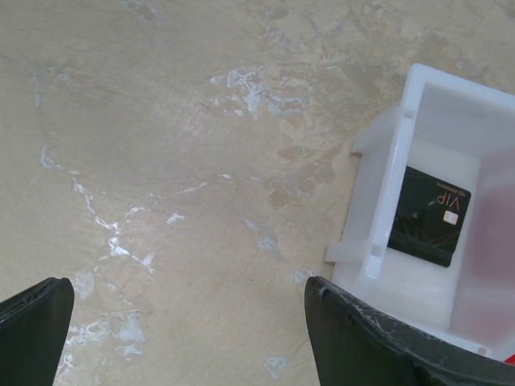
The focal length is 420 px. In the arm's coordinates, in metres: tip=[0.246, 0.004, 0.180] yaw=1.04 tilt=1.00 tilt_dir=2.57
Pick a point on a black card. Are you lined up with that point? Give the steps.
Black card: pixel (432, 206)
Where the gripper would land if lowered vertically: (181, 285)
Offset right in the image ≈ 0.197 m
Offset up in the image ≈ 0.063 m
Image right, in the arm's axes = (cos(yaw), sin(yaw)) = (cos(1.04), sin(1.04)) = (0.506, 0.862)
Image up, in the arm's axes = (-sin(yaw), cos(yaw)) = (-0.862, 0.506)
Move = offset right × image right + offset up × image up = 0.197 × (0.506, 0.862) + 0.063 × (-0.862, 0.506) = (0.045, 0.202) m
New position = tip + move = (0.246, 0.004) + (0.045, 0.202) = (0.291, 0.206) m
Length of the move = √(0.045² + 0.202²) = 0.207 m
Lined up (within 0.02 m)? 0.207 ≥ 0.02, so no
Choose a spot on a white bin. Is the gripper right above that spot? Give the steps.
White bin: pixel (486, 139)
Where the gripper would land if lowered vertically: (181, 285)
Offset right in the image ≈ 0.226 m
Offset up in the image ≈ 0.108 m
Image right, in the arm's axes = (cos(yaw), sin(yaw)) = (cos(1.04), sin(1.04)) = (0.506, 0.862)
Image up, in the arm's axes = (-sin(yaw), cos(yaw)) = (-0.862, 0.506)
Move = offset right × image right + offset up × image up = 0.226 × (0.506, 0.862) + 0.108 × (-0.862, 0.506) = (0.021, 0.249) m
New position = tip + move = (0.246, 0.004) + (0.021, 0.249) = (0.267, 0.253) m
Length of the move = √(0.021² + 0.249²) = 0.250 m
Lined up (within 0.02 m)? 0.250 ≥ 0.02, so no
